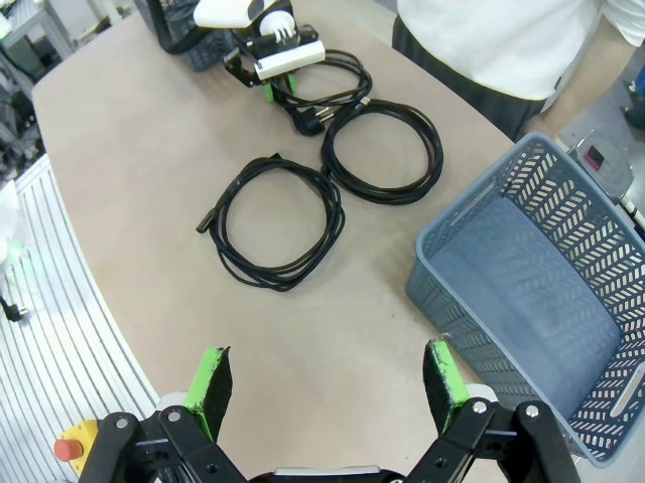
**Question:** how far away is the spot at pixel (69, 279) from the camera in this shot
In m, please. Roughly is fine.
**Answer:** About 0.58 m from the camera.

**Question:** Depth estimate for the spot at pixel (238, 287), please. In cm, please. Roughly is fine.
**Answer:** 42 cm.

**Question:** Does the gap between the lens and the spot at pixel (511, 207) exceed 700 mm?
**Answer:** no

